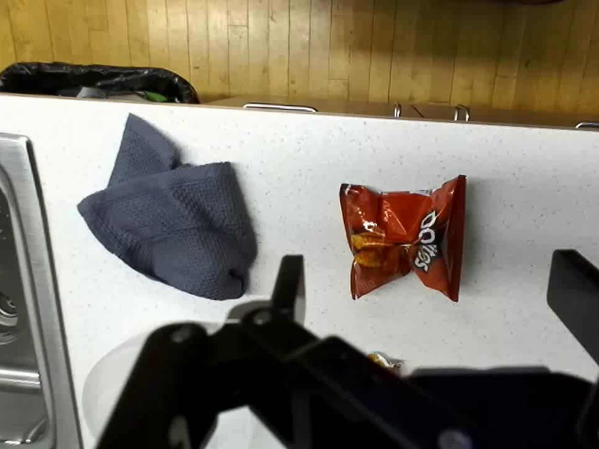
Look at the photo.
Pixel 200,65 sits 55.8 in from the camera.
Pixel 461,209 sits 17.3 in from the camera.
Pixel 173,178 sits 19.2 in from the camera.
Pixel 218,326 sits 22.3 in from the camera.
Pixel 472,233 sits 19.1 in from the camera.
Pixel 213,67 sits 55.7 in from the camera.
